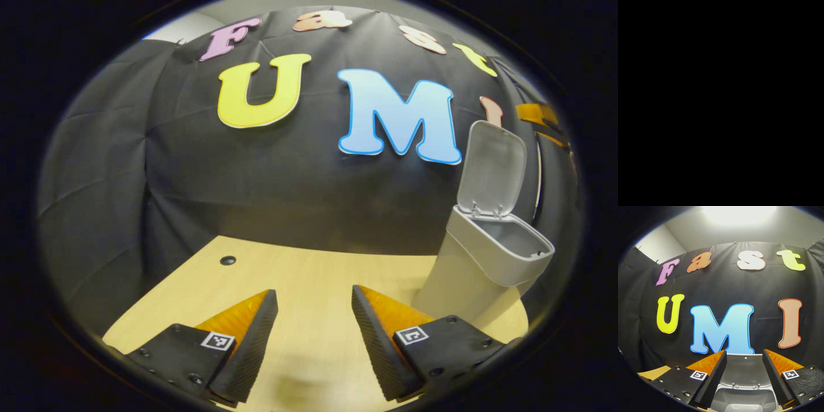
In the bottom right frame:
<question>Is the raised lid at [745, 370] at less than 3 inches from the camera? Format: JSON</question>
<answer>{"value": false}</answer>
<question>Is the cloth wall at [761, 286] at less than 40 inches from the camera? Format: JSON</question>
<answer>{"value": true}</answer>
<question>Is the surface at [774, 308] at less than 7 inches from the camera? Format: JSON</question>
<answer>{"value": false}</answer>
